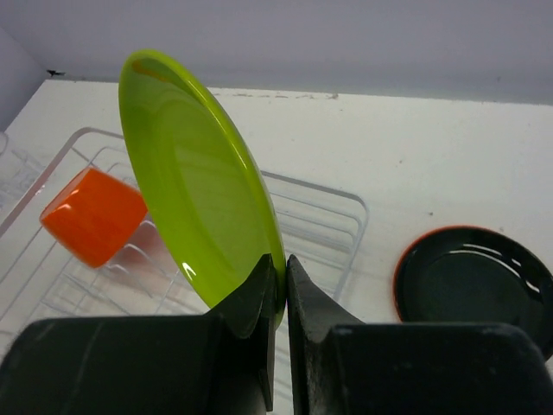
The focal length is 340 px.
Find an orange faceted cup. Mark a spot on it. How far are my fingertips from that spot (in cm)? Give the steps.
Where the fingertips would meet: pixel (280, 253), depth ≈ 14.9 cm
Orange faceted cup: pixel (97, 212), depth ≈ 37.4 cm
Ahead = object depth − fingertip depth = 37.4 − 14.9 = 22.5 cm
Right of the fingertips ≈ -20.5 cm
Down from the fingertips ≈ -1.9 cm
Distance = √(ahead² + right² + down²) = √(22.5² + (-20.5)² + (-1.9)²) = 30.5 cm
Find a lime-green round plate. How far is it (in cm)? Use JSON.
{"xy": [199, 177], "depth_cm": 19.5}
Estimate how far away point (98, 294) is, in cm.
45.5
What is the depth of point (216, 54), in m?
0.578
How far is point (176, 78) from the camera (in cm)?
13.9
